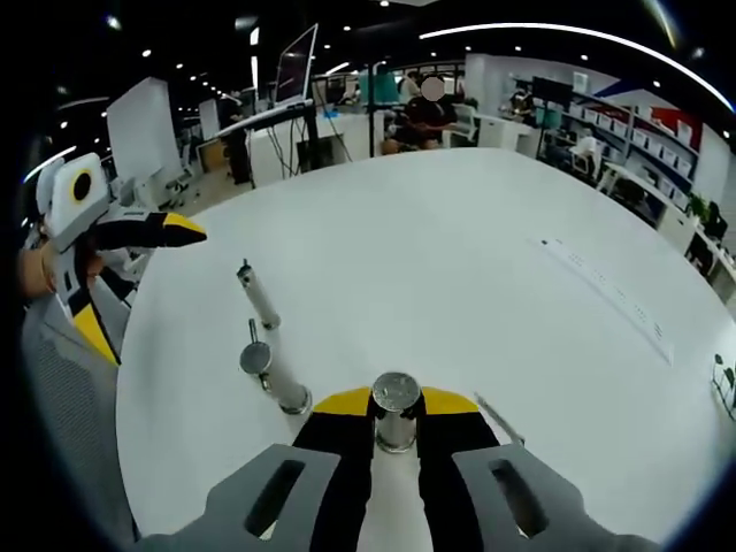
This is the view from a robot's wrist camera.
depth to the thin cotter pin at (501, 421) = 5.2 in
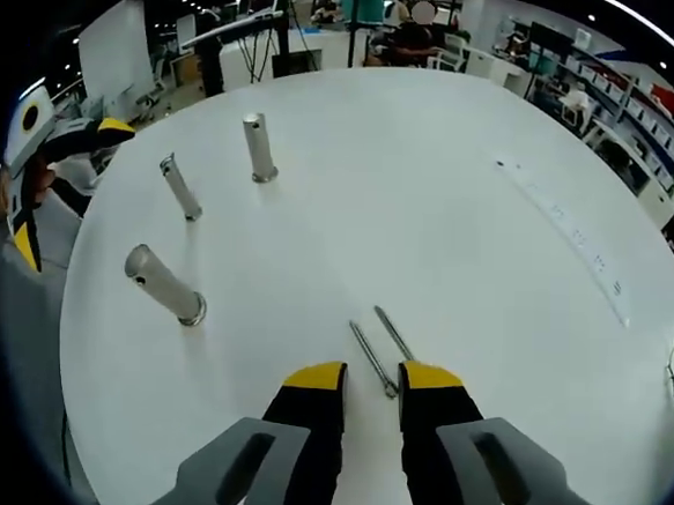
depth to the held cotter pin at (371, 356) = 5.1 in
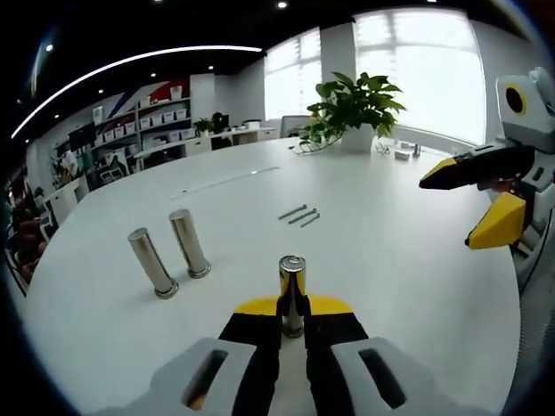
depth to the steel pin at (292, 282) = 3.6 in
